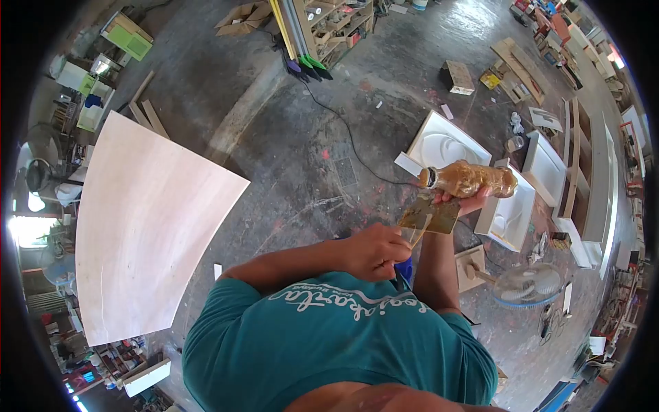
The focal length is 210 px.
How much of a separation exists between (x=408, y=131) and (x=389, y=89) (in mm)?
390

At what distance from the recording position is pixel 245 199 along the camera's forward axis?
154.1 cm

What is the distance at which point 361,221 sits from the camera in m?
1.492

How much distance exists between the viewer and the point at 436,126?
1482 mm

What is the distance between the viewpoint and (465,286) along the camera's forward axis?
1.315 m

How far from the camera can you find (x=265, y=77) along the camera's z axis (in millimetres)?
1286

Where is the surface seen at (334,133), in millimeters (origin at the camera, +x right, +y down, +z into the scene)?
(-9, -576, 1508)

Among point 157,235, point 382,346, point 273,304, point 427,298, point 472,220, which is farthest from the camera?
point 472,220

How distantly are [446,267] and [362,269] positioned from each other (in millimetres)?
190

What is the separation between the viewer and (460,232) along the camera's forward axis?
1.416 meters

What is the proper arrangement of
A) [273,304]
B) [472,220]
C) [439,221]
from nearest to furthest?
[273,304] → [439,221] → [472,220]

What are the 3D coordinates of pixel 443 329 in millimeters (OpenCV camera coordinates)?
(155, 170, 239)

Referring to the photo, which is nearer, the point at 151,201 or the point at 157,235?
the point at 151,201

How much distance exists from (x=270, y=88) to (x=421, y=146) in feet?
4.157

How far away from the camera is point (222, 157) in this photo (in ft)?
4.713

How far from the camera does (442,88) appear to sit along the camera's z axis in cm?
146.1

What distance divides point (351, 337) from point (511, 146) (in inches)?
78.05

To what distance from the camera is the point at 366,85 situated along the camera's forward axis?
148.8cm

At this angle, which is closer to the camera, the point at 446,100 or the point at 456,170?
the point at 456,170

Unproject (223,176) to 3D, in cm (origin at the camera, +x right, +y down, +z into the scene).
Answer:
(-75.8, -23.0, 126.6)

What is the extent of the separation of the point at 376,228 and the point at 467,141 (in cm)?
155.3

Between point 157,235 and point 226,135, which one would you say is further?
point 226,135

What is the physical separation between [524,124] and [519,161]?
512 millimetres
